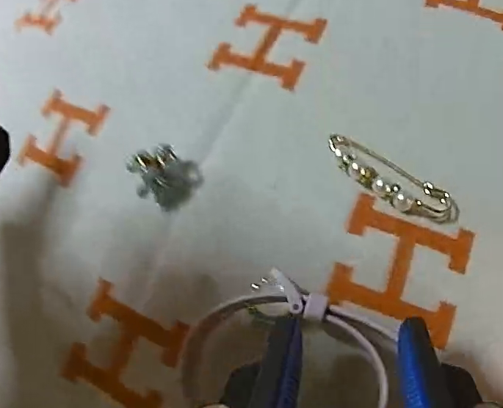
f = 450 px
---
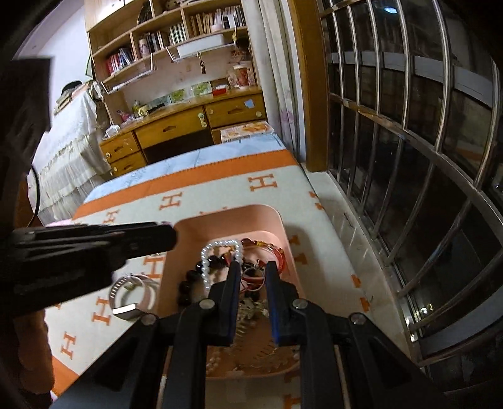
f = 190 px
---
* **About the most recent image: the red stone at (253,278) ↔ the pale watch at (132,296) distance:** 169 mm
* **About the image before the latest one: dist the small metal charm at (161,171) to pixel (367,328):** 99 mm
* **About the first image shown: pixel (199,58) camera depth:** 209 mm
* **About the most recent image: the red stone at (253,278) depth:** 180 mm
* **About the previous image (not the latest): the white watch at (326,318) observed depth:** 148 mm
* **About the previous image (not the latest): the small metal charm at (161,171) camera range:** 177 mm
